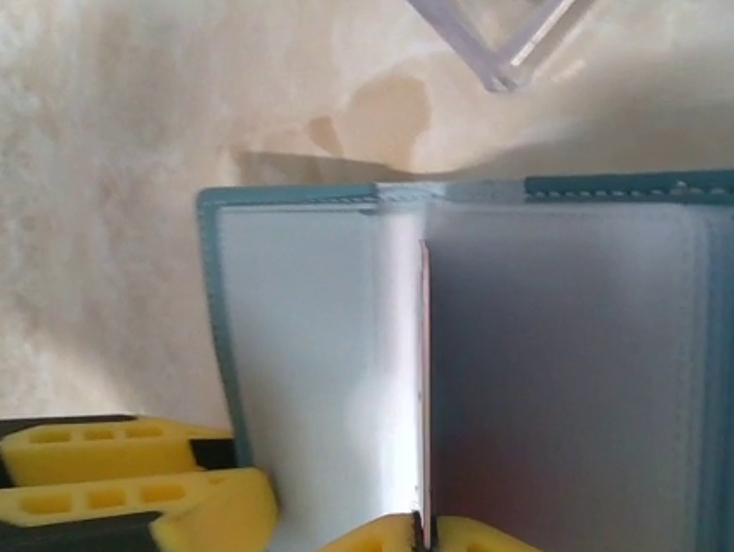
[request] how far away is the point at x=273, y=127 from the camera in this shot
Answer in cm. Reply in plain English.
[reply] The depth of the point at x=273, y=127 is 17.6 centimetres.
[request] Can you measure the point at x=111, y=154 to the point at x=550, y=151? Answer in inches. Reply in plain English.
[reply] The straight-line distance between the point at x=111, y=154 and the point at x=550, y=151 is 7.4 inches.
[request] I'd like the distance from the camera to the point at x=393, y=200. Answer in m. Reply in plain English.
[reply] The distance between the lens and the point at x=393, y=200 is 0.126 metres.
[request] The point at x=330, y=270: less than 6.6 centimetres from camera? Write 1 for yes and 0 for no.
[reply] 0
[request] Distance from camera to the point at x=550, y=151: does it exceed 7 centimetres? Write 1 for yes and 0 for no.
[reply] 1
